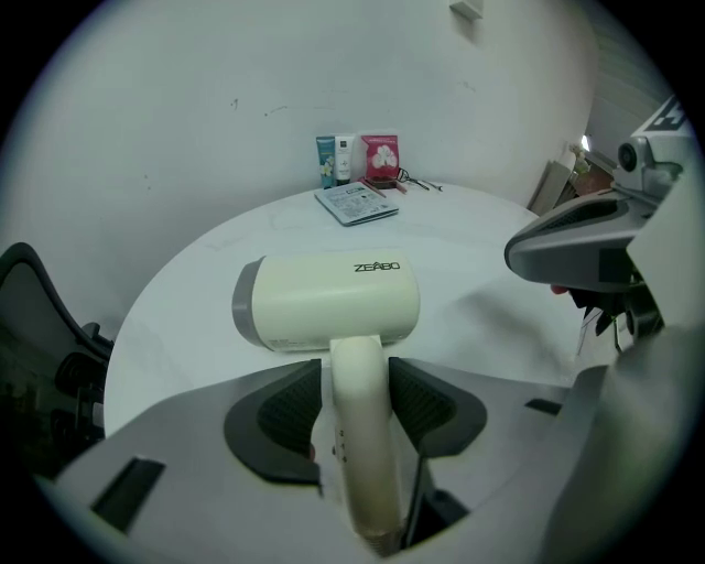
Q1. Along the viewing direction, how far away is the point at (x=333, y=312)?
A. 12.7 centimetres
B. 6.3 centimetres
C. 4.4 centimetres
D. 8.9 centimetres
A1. D

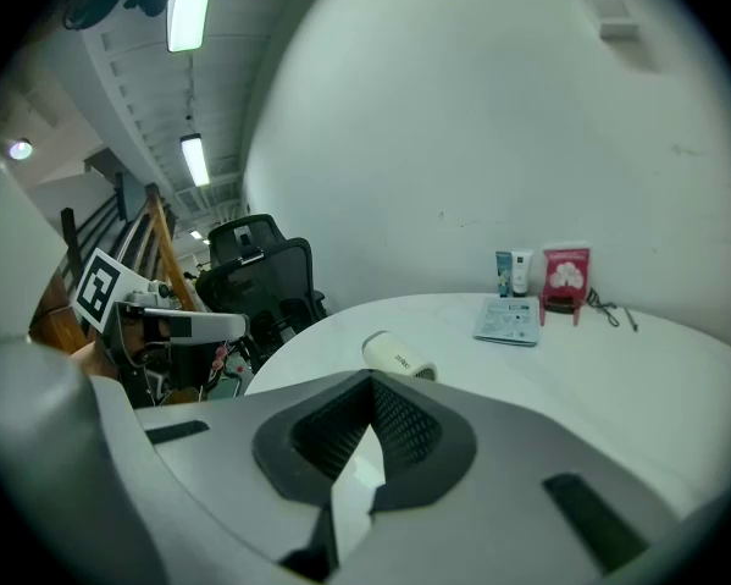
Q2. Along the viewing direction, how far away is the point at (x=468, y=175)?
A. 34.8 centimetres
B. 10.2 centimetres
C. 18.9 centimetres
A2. A

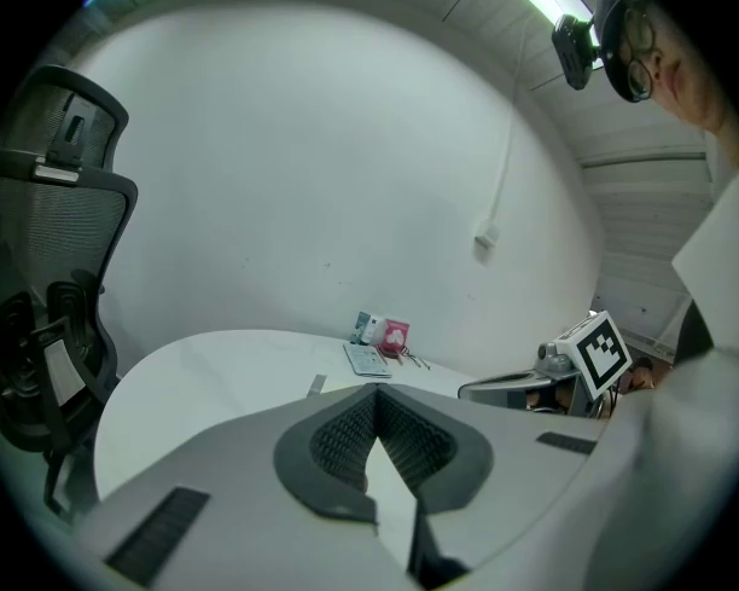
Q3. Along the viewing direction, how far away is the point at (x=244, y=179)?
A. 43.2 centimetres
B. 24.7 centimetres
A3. A

